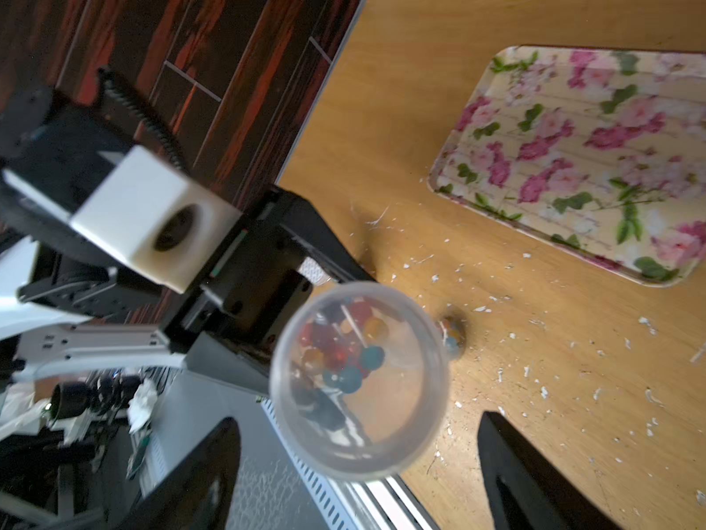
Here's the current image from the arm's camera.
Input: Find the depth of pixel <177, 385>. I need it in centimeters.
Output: 78.2 centimeters.
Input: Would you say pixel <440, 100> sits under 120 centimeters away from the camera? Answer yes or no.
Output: Yes.
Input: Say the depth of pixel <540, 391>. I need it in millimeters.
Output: 323 millimeters.
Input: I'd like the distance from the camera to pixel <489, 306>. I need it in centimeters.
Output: 37.1 centimeters.
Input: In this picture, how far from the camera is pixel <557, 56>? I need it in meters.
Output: 0.377 meters.
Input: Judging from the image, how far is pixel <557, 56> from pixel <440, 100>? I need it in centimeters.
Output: 15.7 centimeters.
